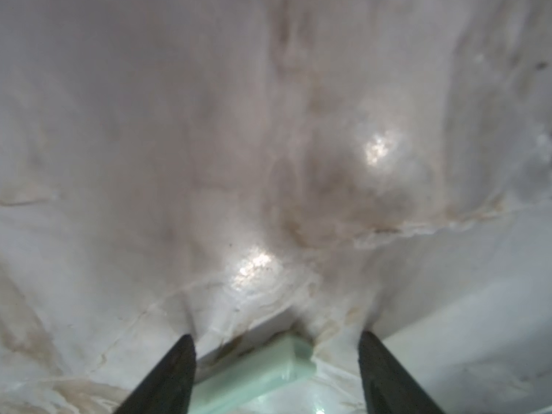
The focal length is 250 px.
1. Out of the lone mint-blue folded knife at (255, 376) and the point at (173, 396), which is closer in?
the point at (173, 396)
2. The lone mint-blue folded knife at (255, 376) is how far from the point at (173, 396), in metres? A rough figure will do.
~0.03 m
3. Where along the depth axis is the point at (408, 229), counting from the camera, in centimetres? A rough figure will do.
~7 cm
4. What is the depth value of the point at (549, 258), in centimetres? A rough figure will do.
~7 cm
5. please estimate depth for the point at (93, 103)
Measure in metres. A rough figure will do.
~0.06 m
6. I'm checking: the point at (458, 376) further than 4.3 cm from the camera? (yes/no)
yes
